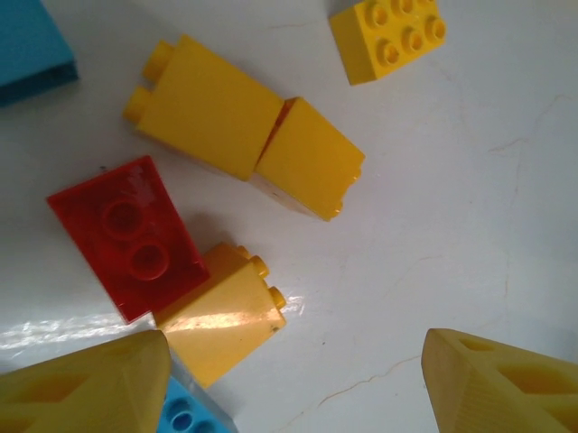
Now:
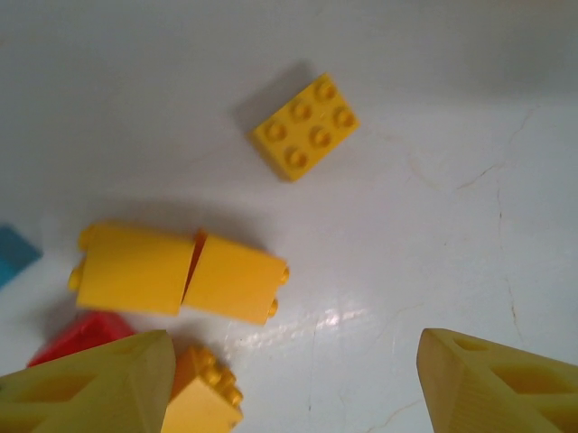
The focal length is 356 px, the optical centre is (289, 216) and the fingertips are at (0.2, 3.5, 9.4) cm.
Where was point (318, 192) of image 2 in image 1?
[382, 109]
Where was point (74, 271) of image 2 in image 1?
[140, 89]
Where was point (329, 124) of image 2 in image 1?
[421, 30]
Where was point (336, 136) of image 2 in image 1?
[425, 45]
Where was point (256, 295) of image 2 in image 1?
[329, 184]
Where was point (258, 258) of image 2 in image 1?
[340, 143]
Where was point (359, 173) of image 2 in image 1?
[420, 103]
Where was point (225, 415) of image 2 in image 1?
[269, 316]
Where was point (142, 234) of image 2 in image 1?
[231, 68]
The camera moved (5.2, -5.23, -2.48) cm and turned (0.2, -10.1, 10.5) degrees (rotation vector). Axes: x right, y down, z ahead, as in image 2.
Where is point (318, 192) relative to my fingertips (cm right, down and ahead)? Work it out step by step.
Match in image 1: (382, 109)
Lens distortion: small
Corrected for the turn = (382, 109) rotated by (-0.2, 10.1, -10.5) degrees = (430, 82)
Shift in x = 430 - 318 = 112 px
Pixels from centre = 430 - 289 = 141 px
Depth = (focal length * move right - pixels from centre * move ahead) / shift = (356 * 5.2 - 141 * (-2.48)) / 112 = (1851.2 - (-349.68)) / 112 = 2200.88 / 112 = 19.7 cm
Right of the camera = (x - centre x) * depth / focal length = (318 - 289) * 19.7 / 356 = 1.6 cm
Down from the camera = (y - centre y) * depth / focal length = (192 - 216) * 19.7 / 356 = -1.3 cm
From the fingertips = (right, down, depth) - fingertips = (1.6, -1.3, 19.7) - (0.2, 3.5, 9.4) = (1.4, -4.8, 10.3) cm
Between the fingers? no
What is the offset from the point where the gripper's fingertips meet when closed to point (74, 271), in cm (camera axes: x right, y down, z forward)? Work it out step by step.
Match in image 1: (140, 89)
Lens distortion: small
Corrected for the turn = (140, 89) rotated by (-0.2, 10.1, -10.5) degrees = (190, 120)
Shift in y = 120 - 271 = -151 px
Pixels from centre = 120 - 216 = -96 px
Depth = (focal length * move down - pixels from centre * move ahead) / shift = (356 * (-5.23) - (-96) * (-2.48)) / (-151) = (-1861.88 - 238.08) / (-151) = -2099.96 / (-151) = 13.9 cm
Right of the camera = (x - centre x) * depth / focal length = (74 - 289) * 13.9 / 356 = -8.4 cm
Down from the camera = (y - centre y) * depth / focal length = (271 - 216) * 13.9 / 356 = 2.1 cm
From the fingertips = (right, down, depth) - fingertips = (-8.4, 2.1, 13.9) - (0.2, 3.5, 9.4) = (-8.6, -1.4, 4.5) cm
Between the fingers? no
